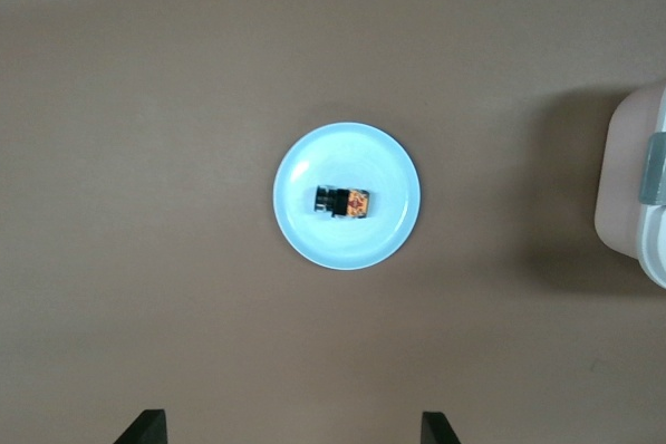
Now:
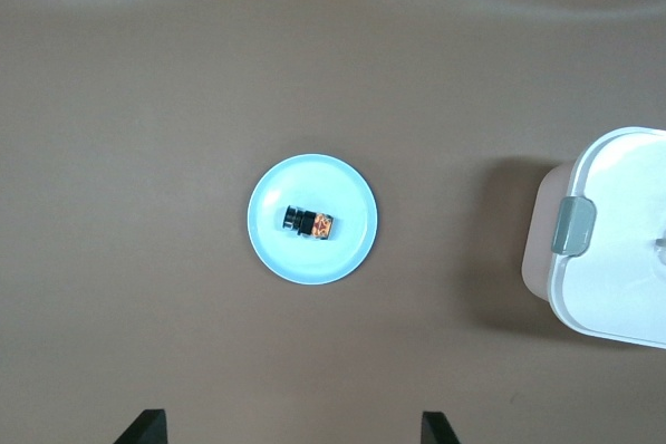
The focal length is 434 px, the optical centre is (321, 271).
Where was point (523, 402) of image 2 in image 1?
[607, 369]
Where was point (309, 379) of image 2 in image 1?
[364, 369]
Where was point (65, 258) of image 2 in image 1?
[93, 272]
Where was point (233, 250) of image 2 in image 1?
[264, 242]
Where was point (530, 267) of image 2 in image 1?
[606, 218]
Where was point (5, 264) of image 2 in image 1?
[36, 287]
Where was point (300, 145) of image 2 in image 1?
[321, 114]
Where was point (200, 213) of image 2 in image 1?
[223, 207]
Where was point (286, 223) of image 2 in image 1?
[317, 206]
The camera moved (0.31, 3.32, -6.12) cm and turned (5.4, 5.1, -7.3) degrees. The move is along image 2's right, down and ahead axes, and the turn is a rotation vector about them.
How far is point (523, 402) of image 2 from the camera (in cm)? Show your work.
Same point in image 1: (607, 369)
Lens distortion: small
With the camera's turn undone = (607, 369) rotated by (-5.4, -5.1, 7.3) degrees = (545, 439)
Parallax in y = 439 - 402 = 37 px
Pixels from centre = 439 - 271 = 168 px
Depth = (focal length * move down - pixels from centre * move ahead) / parallax = (434 * 3.32 - 168 * (-6.12)) / 37 = (1440.88 - (-1028.16)) / 37 = 2469.04 / 37 = 66.7 cm
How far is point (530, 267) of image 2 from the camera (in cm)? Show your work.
Same point in image 1: (606, 218)
Lens distortion: small
With the camera's turn undone = (606, 218) rotated by (-5.4, -5.1, 7.3) degrees = (555, 293)
Parallax in y = 293 - 267 = 26 px
Pixels from centre = 293 - 271 = 22 px
Depth = (focal length * move down - pixels from centre * move ahead) / parallax = (434 * 3.32 - 22 * (-6.12)) / 26 = (1440.88 - (-134.64)) / 26 = 1575.52 / 26 = 60.6 cm
